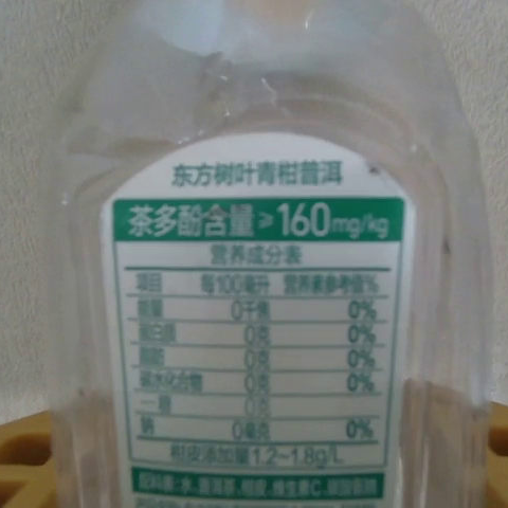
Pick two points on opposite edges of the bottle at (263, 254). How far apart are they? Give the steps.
Actual size: about 10.9 cm
Edge pixels: (50, 254), (489, 254)
Size in pixels = 489 - 50 = 439 px
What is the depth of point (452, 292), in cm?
10.3
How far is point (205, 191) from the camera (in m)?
0.055
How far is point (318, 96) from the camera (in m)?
0.097
